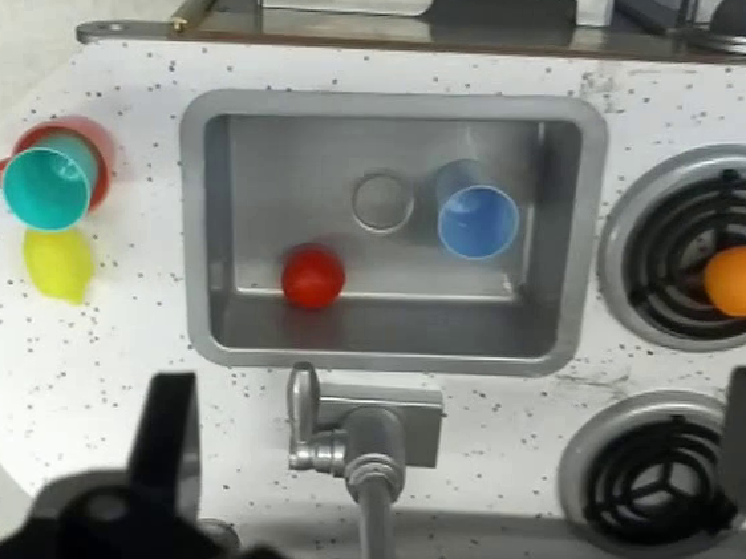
Q: If the two objects switched spots, which would shift left in the camera's view, the blue cup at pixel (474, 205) or the faucet?
A: the blue cup
Q: In a mirrored copy of this image, which would be further left, the blue cup or the red ball?
A: the blue cup
